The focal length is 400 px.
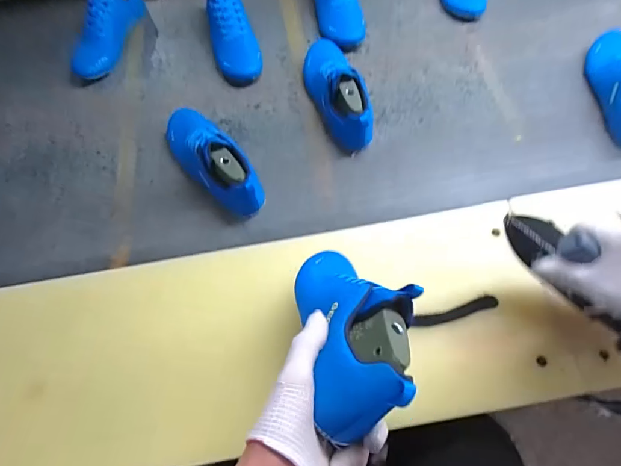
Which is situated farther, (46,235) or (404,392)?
(46,235)

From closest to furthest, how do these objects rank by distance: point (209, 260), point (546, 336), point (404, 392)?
point (404, 392), point (546, 336), point (209, 260)

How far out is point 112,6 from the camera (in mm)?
887

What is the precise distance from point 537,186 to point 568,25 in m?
0.47

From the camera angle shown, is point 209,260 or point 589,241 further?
point 209,260

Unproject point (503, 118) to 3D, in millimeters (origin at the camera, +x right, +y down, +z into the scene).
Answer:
(356, -211, 708)

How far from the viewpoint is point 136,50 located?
92.5cm

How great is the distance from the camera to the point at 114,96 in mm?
851

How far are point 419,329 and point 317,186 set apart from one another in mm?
309

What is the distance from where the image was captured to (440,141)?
699 mm

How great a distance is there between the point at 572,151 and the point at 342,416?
59.8 cm

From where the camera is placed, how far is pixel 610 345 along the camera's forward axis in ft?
1.48

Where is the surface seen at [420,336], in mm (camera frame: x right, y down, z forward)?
(143, 133, 506)

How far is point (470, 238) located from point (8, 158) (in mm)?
853

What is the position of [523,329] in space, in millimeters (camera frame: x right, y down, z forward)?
(270, 122, 487)

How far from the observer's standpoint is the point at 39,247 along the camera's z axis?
0.70 metres

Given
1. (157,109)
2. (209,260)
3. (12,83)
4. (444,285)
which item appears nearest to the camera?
(444,285)

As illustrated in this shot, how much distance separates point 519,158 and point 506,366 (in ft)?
1.18

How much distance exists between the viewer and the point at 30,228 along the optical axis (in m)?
0.72

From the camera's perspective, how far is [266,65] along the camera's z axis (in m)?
0.85

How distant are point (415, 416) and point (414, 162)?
16.31 inches

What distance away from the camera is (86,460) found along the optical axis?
59.8cm

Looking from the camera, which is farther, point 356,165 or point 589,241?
point 356,165
